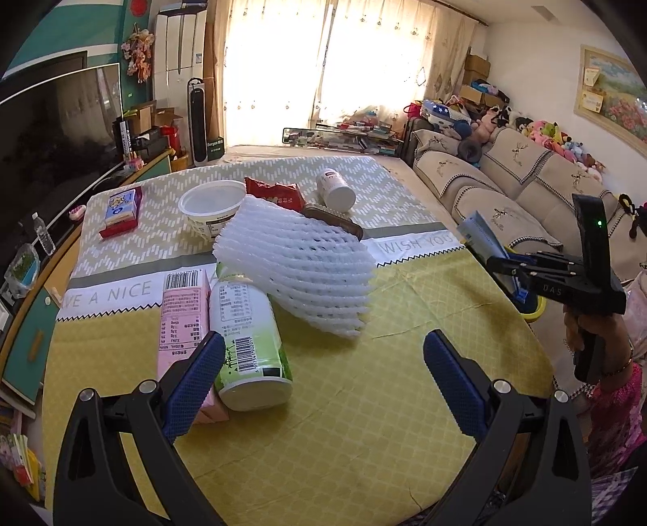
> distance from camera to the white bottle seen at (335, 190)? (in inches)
13.7 inches
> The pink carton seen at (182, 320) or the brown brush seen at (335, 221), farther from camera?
the brown brush
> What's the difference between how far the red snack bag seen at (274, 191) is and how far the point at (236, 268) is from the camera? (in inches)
3.9 inches
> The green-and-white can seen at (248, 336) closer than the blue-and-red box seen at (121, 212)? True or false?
true
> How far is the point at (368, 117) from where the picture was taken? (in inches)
96.6 inches
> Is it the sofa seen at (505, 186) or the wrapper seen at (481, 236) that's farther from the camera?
the sofa
